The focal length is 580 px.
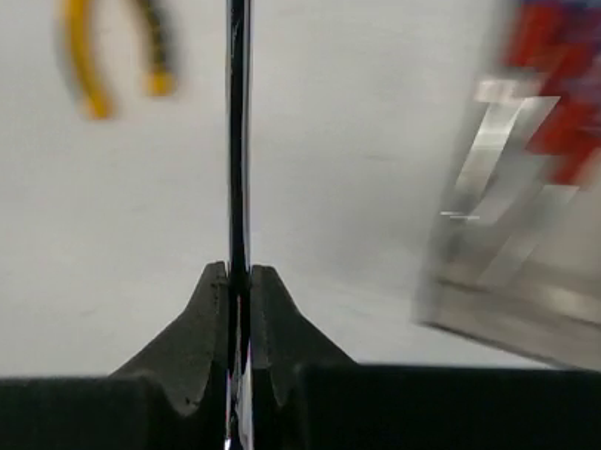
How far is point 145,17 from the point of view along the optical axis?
287 millimetres

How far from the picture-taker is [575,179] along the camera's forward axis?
10.06 inches

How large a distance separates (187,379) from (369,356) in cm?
21.6

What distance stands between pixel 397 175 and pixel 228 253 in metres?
0.090

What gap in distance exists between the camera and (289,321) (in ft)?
0.345

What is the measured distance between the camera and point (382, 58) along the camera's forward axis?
0.875 feet

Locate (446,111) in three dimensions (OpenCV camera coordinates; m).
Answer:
(0.064, -0.051, 0.263)

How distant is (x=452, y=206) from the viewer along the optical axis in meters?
0.266

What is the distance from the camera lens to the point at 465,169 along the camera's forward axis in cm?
26.3

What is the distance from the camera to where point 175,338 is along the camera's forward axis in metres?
0.096

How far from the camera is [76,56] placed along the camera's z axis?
11.71 inches

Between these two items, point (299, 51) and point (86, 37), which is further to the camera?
point (86, 37)

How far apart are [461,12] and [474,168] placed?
0.225 ft

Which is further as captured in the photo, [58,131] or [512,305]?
[58,131]

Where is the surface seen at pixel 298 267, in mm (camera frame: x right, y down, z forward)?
(-2, 20, 286)

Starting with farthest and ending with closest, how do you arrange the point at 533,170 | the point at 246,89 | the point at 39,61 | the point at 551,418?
1. the point at 39,61
2. the point at 246,89
3. the point at 533,170
4. the point at 551,418

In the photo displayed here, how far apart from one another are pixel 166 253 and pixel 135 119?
0.072m

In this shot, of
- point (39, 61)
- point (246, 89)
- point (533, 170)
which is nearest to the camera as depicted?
point (533, 170)

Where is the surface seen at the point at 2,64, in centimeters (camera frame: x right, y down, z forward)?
(-16.8, -9.0, 30.7)

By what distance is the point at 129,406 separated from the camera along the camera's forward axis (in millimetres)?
36

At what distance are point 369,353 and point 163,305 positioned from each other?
10.7cm

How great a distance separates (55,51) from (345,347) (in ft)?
0.712

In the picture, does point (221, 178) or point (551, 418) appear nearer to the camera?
point (551, 418)
